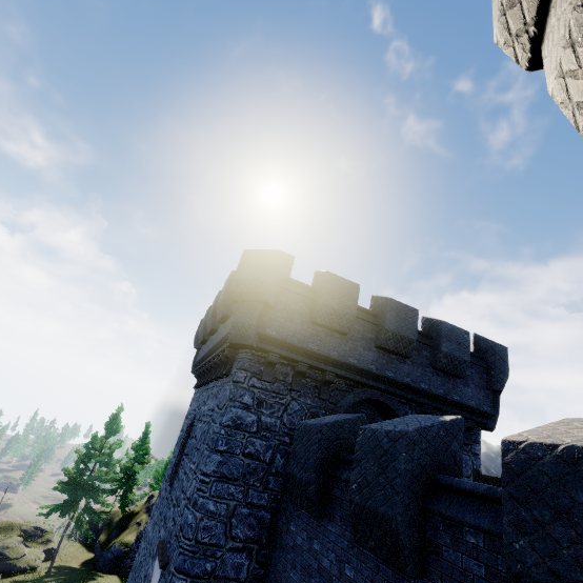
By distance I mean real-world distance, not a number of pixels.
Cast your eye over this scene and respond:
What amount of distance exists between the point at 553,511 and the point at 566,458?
503 mm

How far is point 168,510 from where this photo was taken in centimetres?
1219

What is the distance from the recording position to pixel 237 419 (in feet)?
32.4

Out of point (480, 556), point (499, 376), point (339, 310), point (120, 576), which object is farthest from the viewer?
point (120, 576)

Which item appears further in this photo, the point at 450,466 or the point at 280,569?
the point at 280,569

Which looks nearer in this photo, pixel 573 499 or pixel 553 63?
pixel 553 63

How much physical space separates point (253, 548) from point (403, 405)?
6387 mm

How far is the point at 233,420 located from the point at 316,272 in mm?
5727

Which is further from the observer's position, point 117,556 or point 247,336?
point 117,556

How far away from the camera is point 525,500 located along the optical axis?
3.44 meters

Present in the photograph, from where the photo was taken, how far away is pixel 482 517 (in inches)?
168

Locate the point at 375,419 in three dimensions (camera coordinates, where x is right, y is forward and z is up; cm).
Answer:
(311, 1266, -470)

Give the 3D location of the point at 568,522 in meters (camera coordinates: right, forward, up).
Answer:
(2.48, 3.06, -2.05)

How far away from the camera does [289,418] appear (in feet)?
34.3

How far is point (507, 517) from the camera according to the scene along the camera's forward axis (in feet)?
11.6

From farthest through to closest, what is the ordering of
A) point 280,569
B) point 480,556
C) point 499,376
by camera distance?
point 499,376 > point 280,569 > point 480,556

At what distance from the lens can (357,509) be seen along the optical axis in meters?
5.80

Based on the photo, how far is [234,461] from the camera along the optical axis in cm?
953

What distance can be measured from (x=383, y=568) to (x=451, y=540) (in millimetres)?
1541

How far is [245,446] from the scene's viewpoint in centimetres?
975

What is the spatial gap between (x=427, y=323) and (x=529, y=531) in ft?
35.1

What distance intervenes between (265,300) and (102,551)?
35506 millimetres

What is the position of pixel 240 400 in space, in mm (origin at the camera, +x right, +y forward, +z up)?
(-1488, 10075, -3166)
